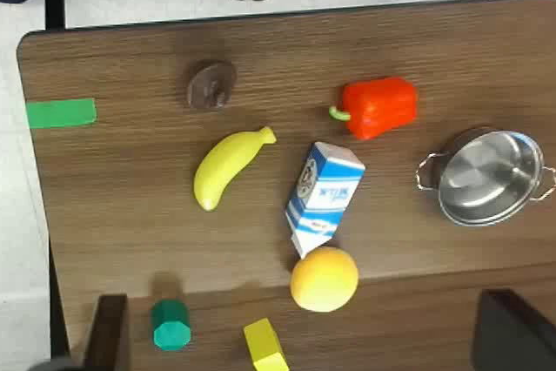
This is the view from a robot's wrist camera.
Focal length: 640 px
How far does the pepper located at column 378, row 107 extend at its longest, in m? 0.075
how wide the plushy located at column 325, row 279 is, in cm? 7.1
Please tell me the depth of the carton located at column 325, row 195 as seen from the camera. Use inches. 24.0
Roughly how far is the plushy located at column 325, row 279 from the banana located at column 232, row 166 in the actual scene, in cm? 16.4
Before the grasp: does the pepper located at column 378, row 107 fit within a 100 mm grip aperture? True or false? True
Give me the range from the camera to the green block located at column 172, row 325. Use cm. 67.2
